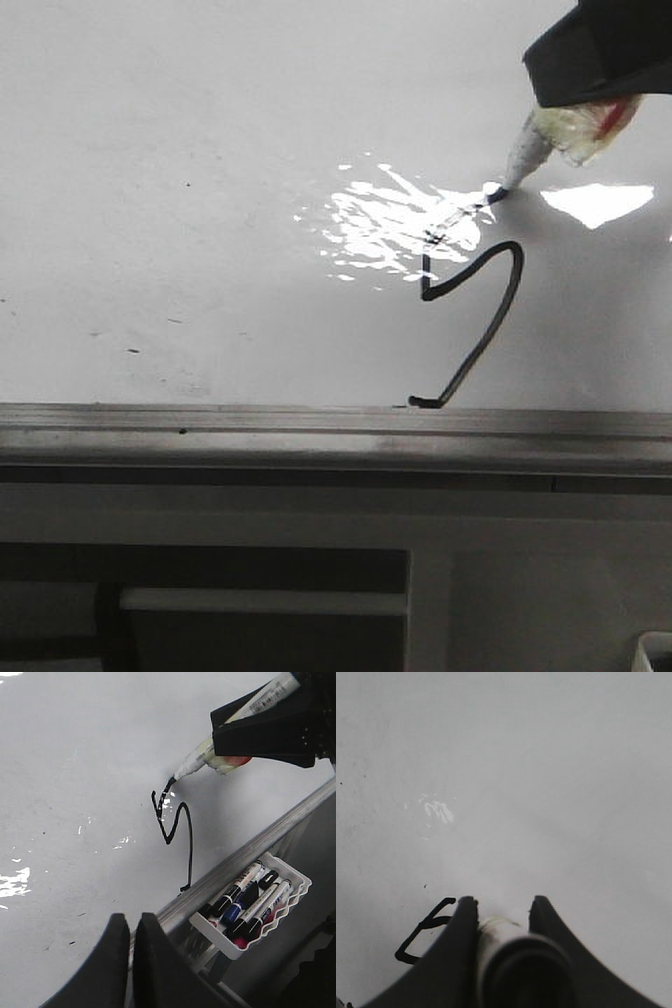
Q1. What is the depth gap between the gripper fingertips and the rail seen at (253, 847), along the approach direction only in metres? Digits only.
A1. 0.253

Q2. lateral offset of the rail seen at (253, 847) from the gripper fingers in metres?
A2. 0.127 right

